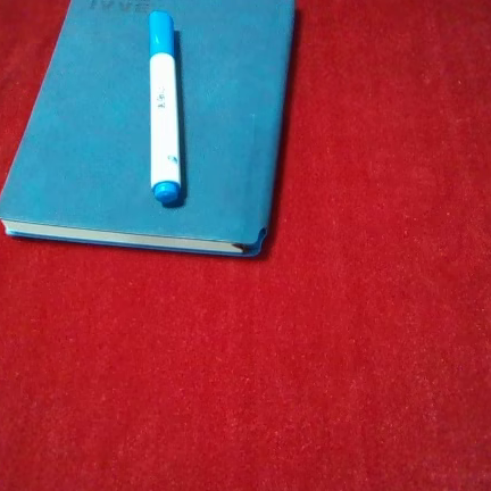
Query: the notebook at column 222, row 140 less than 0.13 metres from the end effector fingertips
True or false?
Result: false
